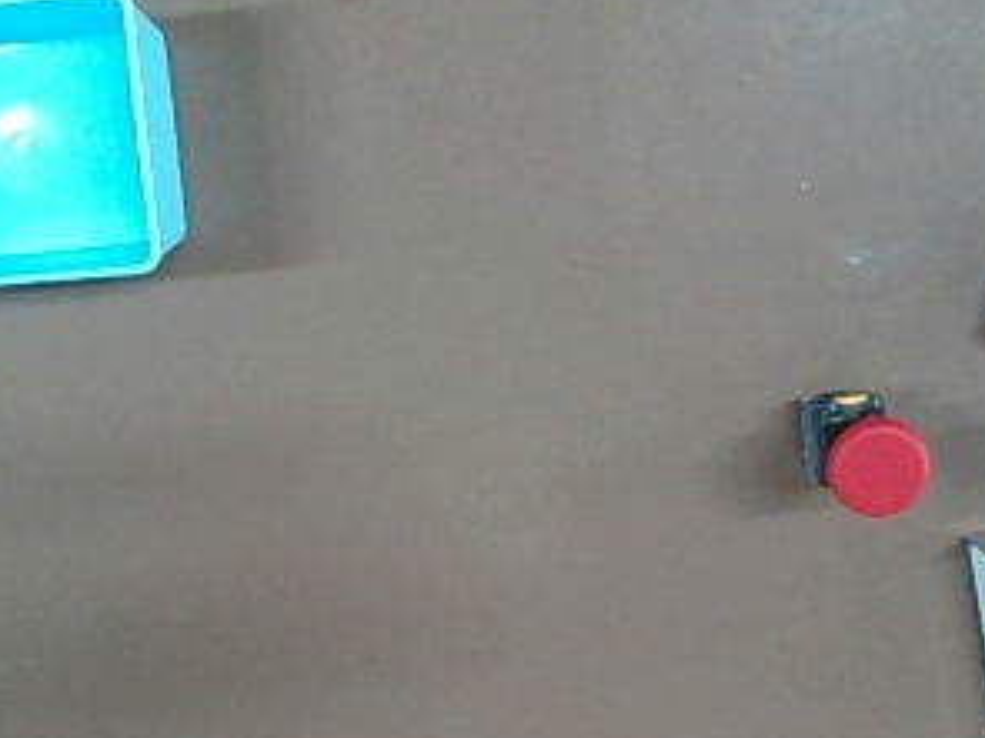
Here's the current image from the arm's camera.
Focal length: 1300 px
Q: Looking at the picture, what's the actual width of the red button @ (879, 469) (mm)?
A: 39 millimetres
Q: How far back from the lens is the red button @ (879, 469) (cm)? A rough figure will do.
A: 50 centimetres
